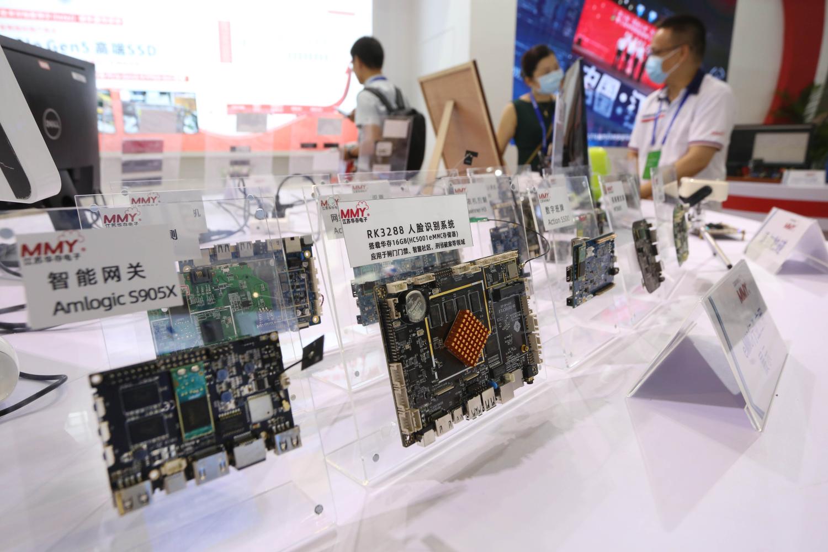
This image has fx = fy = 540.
**Judging by the image, how wide do you think the man wearing face mask at <682, 107> is (m)? Round it. Tell me briefly.**
Probably around 0.5 m.

**In the real world, how long is the black backpack at <415, 127> (m)? Round it. Answer in a sentence.**
I'd put the black backpack at <415, 127> at 0.4 m.

**What distance separates the man wearing face mask at <682, 107> from the camera (m)? Round it. Answer in a sentence.**
The depth is 2.6 m.

**Quick one: depth of the woman wearing face mask at <532, 109> (m)? Round it. Answer in a sentence.**
It's about 2.6 m away.

